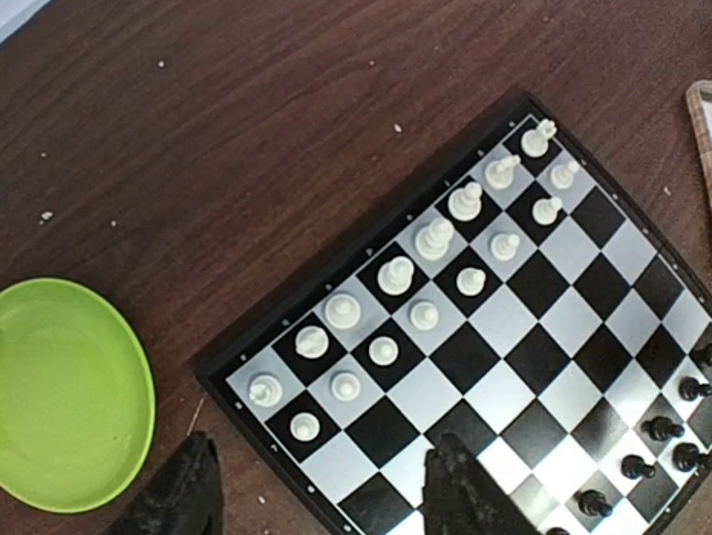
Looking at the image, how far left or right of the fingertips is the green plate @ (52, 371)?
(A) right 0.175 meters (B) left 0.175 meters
B
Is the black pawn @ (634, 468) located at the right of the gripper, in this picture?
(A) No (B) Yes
B
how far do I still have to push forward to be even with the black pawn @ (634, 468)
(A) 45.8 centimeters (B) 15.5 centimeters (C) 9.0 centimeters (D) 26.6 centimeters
C
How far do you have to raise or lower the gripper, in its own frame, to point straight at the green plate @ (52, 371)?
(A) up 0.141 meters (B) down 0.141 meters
B
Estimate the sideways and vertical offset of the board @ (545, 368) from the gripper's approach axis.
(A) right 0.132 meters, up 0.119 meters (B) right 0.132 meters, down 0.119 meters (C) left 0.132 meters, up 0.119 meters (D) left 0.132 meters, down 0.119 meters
B
